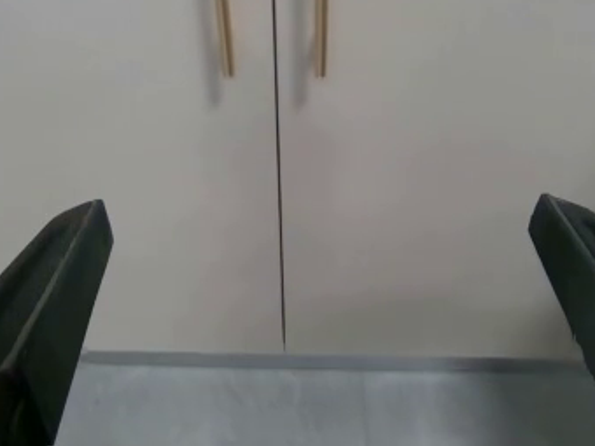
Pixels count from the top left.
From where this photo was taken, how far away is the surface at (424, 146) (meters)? It's about 0.596m away.
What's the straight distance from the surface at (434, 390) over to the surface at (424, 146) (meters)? Around 0.516m, point to point.
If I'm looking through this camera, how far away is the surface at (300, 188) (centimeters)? Approximately 63.9cm.
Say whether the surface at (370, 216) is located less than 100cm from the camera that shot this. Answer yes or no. yes
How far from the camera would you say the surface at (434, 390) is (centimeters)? 94.9cm or so.
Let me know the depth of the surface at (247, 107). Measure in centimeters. 56.8cm from the camera.
